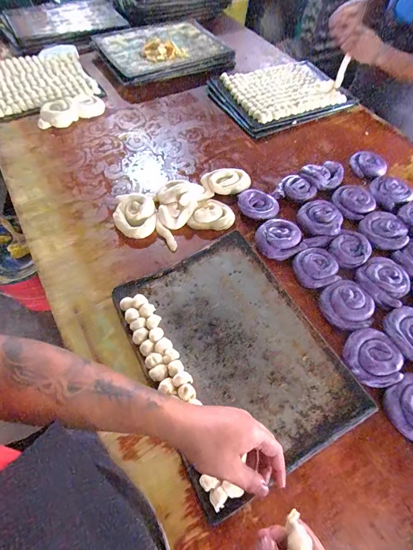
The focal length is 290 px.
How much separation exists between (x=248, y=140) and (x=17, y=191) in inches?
27.40

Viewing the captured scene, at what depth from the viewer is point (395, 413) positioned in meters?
0.522

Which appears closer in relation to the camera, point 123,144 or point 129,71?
point 123,144

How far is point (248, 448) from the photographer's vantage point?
1.164 feet

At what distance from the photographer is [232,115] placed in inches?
39.40

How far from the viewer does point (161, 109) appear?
1025mm

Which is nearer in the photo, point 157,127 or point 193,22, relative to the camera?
point 157,127

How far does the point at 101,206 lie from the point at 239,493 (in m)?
0.688

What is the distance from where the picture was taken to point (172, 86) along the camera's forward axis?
1.089 meters

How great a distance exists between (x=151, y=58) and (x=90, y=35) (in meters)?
0.344

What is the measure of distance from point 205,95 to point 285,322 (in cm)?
91.9

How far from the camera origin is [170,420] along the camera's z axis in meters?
0.354

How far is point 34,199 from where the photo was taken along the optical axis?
795 millimetres

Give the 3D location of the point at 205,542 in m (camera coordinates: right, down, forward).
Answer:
(-0.001, 0.396, 0.434)

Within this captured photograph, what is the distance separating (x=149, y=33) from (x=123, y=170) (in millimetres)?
744

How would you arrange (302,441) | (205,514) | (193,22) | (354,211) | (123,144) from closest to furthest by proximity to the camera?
(205,514) → (302,441) → (354,211) → (123,144) → (193,22)

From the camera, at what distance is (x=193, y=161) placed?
89.6cm

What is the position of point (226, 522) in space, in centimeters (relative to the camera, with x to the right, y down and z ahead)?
(3.0, 37.5, 44.3)

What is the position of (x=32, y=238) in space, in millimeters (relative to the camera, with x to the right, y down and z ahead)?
(-426, -90, 716)

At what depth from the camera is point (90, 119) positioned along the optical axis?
0.981 meters

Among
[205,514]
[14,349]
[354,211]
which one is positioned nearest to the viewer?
[14,349]

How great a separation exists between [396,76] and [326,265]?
83.1cm

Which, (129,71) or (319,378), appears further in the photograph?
(129,71)
